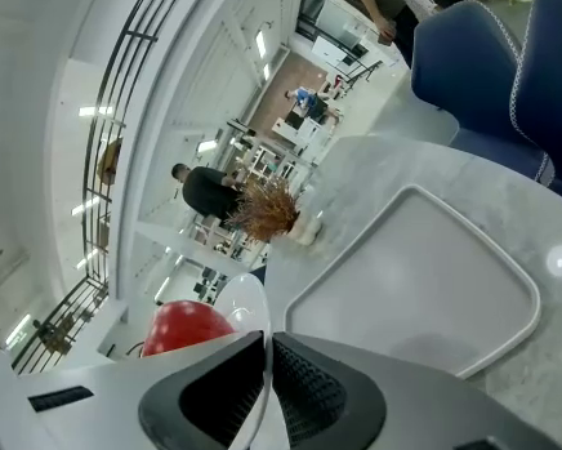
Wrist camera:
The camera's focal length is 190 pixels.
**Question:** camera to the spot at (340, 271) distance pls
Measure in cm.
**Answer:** Roughly 37.2 centimetres from the viewpoint.

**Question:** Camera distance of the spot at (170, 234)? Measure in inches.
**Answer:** Estimated at 113.9 inches.

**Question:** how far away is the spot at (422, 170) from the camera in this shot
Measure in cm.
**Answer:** Approximately 31.2 centimetres.

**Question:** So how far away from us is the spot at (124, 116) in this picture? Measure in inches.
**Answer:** 86.8 inches or so.

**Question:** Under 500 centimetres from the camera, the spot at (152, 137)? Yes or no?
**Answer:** Yes.

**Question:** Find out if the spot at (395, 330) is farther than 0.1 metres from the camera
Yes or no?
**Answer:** Yes.

